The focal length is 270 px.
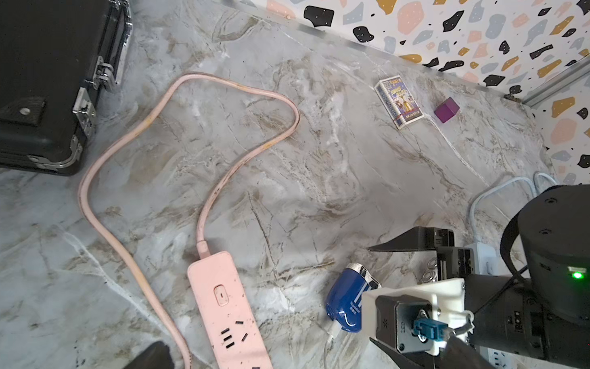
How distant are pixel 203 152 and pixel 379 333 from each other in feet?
0.867

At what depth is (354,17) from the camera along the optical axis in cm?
51.4

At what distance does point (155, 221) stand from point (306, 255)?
174 millimetres

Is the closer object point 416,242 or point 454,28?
point 416,242

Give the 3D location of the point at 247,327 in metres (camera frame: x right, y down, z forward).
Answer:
(-0.045, 0.129, 0.257)

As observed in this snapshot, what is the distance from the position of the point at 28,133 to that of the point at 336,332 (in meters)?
0.341

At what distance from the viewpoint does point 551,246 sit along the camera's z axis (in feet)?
0.474

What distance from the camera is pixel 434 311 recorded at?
0.185 m

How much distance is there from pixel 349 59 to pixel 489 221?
0.385 m

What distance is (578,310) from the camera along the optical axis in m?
0.147

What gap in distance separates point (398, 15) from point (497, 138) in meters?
0.344

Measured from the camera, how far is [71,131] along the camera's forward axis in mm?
245

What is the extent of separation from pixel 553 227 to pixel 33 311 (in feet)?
1.266

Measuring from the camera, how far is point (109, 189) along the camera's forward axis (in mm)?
284

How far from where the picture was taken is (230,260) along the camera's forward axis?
0.274m

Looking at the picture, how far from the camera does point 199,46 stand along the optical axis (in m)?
0.389

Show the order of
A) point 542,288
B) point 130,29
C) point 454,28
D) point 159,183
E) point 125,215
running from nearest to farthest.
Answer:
point 542,288
point 125,215
point 159,183
point 130,29
point 454,28

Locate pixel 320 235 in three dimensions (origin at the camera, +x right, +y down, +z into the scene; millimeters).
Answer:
(34, 64, 354)

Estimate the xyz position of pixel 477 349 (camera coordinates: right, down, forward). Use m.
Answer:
(0.254, 0.215, 0.355)

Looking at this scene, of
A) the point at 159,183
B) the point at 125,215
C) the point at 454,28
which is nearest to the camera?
the point at 125,215

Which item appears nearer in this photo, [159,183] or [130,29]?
[159,183]

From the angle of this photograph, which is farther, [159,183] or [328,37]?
[328,37]

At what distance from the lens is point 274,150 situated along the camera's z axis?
37.4 cm
